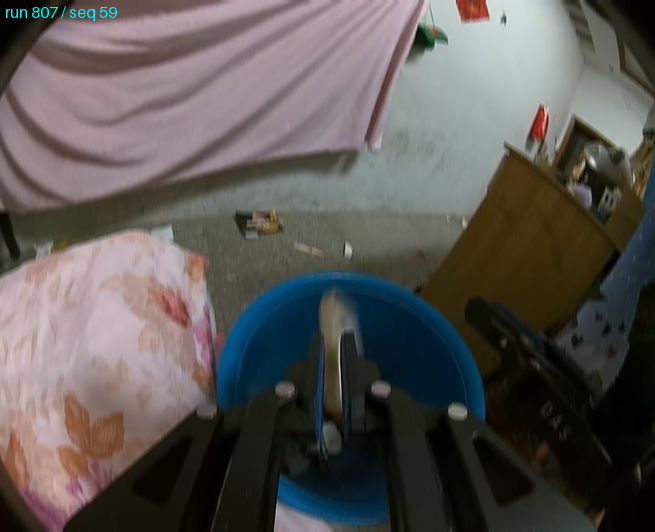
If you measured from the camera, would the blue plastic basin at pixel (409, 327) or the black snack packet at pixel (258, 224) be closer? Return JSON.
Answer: {"estimate": "blue plastic basin"}
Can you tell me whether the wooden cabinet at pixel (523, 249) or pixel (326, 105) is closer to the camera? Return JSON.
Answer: {"estimate": "wooden cabinet at pixel (523, 249)"}
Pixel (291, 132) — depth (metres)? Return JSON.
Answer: {"estimate_m": 0.845}
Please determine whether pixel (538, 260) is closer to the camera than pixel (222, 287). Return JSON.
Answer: {"estimate": true}
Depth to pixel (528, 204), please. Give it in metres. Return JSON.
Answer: {"estimate_m": 0.481}
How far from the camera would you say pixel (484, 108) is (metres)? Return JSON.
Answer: {"estimate_m": 1.183}
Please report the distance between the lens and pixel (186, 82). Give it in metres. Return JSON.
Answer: {"estimate_m": 0.535}
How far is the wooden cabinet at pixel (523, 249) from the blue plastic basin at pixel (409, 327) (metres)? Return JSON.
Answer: {"estimate_m": 0.480}
